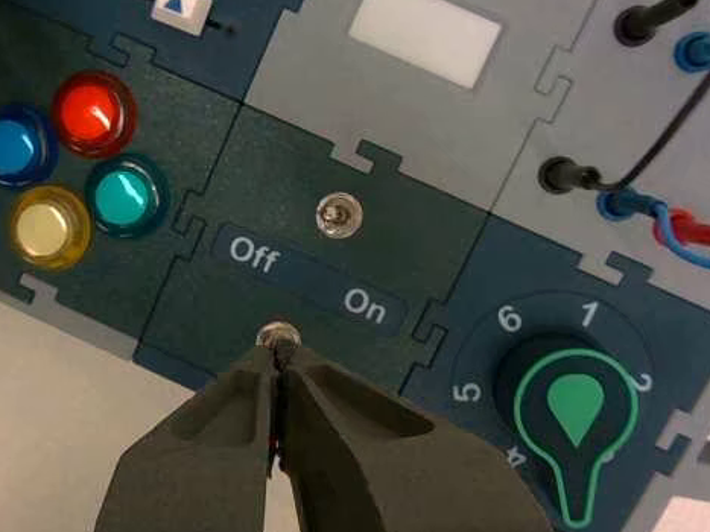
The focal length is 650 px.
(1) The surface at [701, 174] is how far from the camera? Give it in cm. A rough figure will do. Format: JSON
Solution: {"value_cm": 25}
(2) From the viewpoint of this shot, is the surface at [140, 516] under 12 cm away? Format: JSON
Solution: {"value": true}
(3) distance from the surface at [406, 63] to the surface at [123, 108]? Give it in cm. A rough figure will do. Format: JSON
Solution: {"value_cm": 11}
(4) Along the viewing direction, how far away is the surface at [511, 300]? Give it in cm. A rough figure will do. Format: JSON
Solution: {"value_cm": 26}
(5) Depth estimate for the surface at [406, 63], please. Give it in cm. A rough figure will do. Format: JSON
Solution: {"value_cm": 24}
